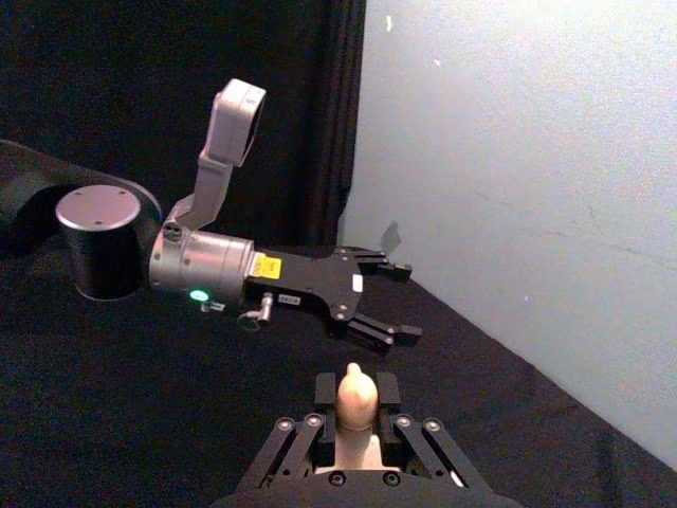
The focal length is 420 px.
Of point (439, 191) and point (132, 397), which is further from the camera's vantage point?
point (439, 191)

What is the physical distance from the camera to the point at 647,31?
40.3cm

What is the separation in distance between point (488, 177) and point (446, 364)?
0.897 ft

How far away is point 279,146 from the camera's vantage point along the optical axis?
95.2 centimetres

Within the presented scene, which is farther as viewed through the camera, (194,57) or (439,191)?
(194,57)

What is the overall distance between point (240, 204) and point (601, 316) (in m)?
0.738

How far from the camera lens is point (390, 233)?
834mm

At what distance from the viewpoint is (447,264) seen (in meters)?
0.678

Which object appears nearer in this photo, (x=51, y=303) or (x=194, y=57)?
(x=51, y=303)

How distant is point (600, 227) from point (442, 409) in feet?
0.853

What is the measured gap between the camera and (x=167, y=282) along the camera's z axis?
332 mm

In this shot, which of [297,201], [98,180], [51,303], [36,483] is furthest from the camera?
[297,201]

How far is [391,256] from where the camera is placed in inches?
32.78

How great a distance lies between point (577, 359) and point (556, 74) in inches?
13.22

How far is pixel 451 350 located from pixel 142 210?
0.400 meters

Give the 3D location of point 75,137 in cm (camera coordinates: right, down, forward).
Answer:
(-49.1, -22.1, 77.8)

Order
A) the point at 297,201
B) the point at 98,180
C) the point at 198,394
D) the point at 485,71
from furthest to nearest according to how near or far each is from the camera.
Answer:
the point at 297,201
the point at 485,71
the point at 198,394
the point at 98,180

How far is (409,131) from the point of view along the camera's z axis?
76.4cm

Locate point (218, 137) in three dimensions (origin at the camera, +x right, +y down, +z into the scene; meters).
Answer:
(-0.072, -0.072, 0.254)

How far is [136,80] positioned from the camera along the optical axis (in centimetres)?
79.1

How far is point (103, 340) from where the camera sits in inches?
17.67

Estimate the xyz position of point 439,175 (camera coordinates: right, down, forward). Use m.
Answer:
(0.172, -0.132, 0.692)

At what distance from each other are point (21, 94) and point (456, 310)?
2.740ft
